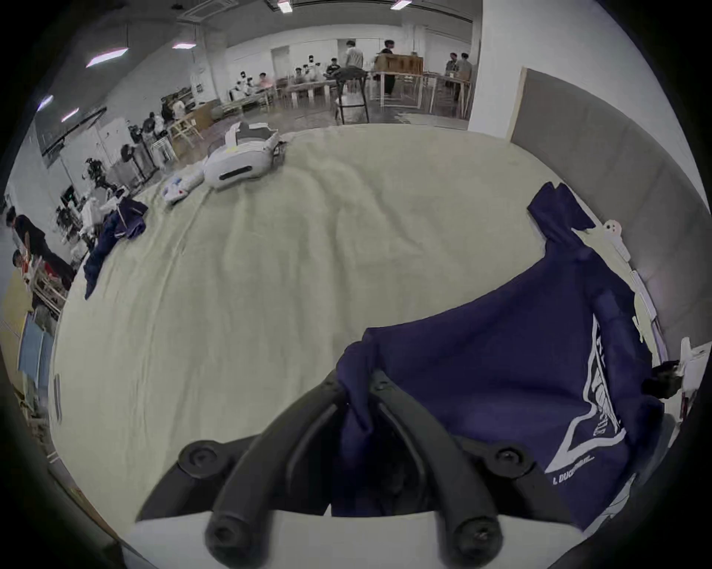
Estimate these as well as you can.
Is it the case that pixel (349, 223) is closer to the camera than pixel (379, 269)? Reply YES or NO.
NO
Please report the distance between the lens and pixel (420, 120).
221.7 cm
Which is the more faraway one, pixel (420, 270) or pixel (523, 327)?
pixel (420, 270)
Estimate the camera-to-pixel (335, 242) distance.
26.1 cm
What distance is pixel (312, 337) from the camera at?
19.6 cm
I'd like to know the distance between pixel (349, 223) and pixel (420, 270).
11.8 cm
